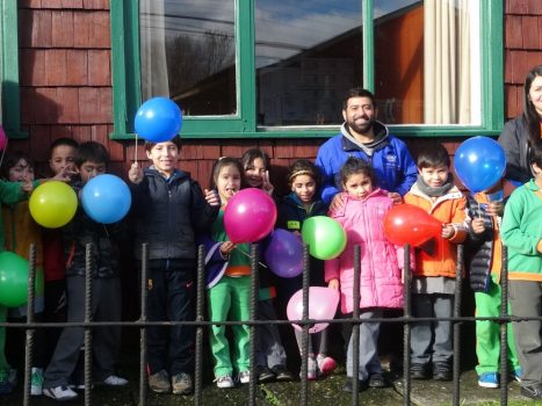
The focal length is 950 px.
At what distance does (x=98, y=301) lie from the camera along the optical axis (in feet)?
16.4

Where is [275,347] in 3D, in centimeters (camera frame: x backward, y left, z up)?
(-530, -2, -80)

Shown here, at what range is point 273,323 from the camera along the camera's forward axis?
10.7 feet

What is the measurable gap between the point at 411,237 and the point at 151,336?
149 cm

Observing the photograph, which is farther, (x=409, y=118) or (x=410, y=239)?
(x=409, y=118)

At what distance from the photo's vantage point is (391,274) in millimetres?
5267

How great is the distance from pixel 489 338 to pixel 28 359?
9.93 ft

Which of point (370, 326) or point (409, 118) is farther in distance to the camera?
point (409, 118)

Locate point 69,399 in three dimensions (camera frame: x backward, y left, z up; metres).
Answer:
(-4.82, 1.04, -1.02)

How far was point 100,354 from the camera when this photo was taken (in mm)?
5043

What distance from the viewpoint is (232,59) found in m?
6.05

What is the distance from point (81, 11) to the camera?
18.5ft

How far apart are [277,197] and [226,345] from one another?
1120 mm

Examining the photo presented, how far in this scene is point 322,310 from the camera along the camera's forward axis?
16.4ft

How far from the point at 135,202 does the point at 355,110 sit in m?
1.48

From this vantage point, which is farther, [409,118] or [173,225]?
[409,118]

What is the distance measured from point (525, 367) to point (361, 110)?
5.59ft

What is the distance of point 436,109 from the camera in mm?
6538

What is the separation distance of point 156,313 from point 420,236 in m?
1.46

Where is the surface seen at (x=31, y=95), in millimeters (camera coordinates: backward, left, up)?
(-5576, 1432, 645)

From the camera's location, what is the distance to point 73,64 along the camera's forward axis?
5.64m
